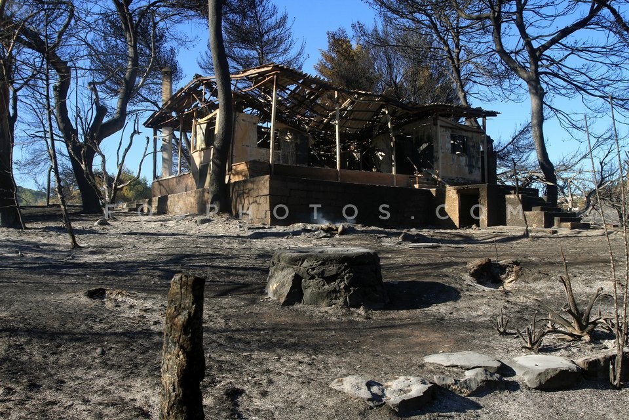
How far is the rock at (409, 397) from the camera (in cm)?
314.5
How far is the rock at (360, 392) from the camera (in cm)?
320.5
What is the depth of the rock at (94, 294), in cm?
523.8
